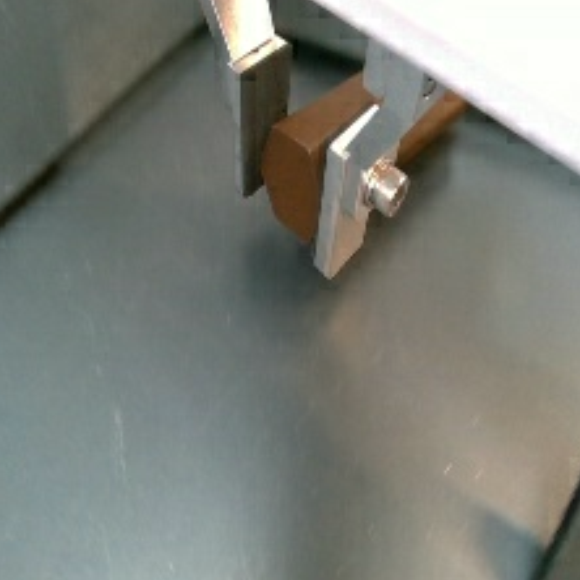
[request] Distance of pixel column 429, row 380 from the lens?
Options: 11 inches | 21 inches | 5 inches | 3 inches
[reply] 5 inches
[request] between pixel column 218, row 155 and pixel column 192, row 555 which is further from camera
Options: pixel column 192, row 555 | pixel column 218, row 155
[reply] pixel column 218, row 155
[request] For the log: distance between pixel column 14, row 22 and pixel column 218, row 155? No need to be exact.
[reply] 4 inches
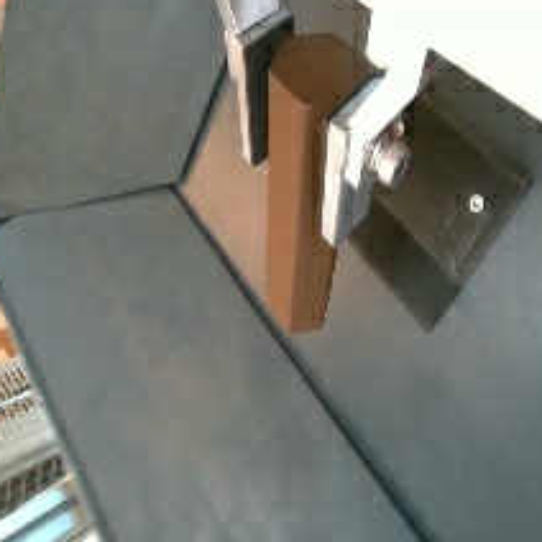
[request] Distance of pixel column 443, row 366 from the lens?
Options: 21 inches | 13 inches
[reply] 13 inches
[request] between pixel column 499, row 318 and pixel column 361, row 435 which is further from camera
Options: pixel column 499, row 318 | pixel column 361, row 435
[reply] pixel column 361, row 435
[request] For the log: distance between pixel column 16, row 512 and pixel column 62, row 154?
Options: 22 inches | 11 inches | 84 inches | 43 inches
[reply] 11 inches
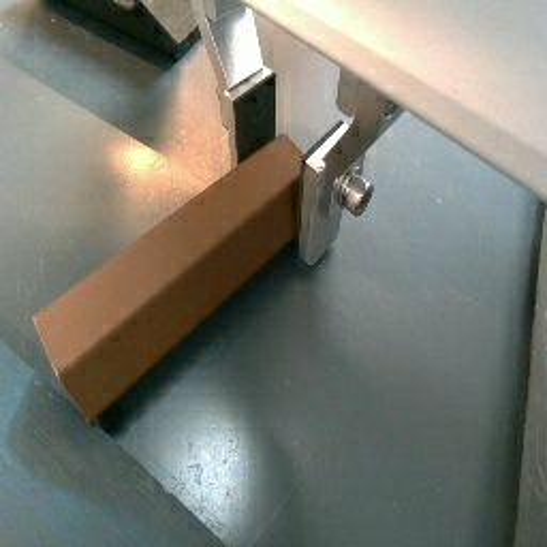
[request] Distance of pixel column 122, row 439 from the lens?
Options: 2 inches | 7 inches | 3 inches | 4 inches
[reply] 4 inches
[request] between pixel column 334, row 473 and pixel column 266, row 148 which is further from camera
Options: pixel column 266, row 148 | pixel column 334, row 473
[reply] pixel column 266, row 148
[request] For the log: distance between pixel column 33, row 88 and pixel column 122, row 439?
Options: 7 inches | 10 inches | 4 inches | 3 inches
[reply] 7 inches
